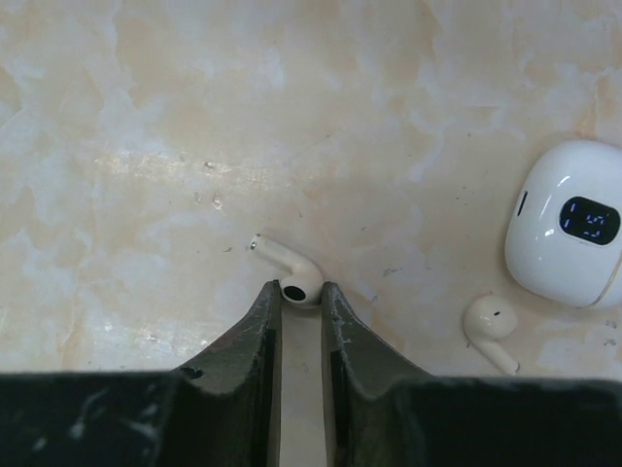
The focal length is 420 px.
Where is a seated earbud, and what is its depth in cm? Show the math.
Location: (302, 284)
Endpoints: (272, 241), (316, 305)
Span in pixels = sqrt((316 - 272)^2 + (305 - 241)^2) = 78 px
Actual span: about 2.7 cm
Depth = focal length * actual span / span in pixels = 420 * 2.7 / 78 = 14.5 cm
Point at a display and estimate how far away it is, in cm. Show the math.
Location: (589, 219)
Endpoints: (562, 211), (617, 230)
Span in pixels = sqrt((617 - 562)^2 + (230 - 211)^2) = 58 px
Actual span: about 1.8 cm
Depth = focal length * actual span / span in pixels = 420 * 1.8 / 58 = 13.0 cm
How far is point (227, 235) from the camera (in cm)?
15.1
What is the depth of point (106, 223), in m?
0.15
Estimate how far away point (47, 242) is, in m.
0.15
